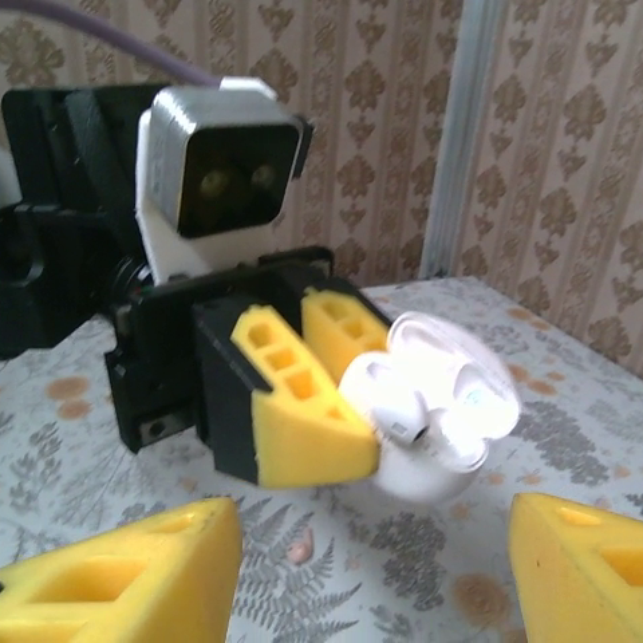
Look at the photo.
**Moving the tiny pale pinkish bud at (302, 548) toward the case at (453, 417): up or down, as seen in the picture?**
up

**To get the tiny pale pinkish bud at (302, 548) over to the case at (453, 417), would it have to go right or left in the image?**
right

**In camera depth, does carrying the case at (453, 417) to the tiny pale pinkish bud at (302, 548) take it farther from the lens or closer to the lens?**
farther

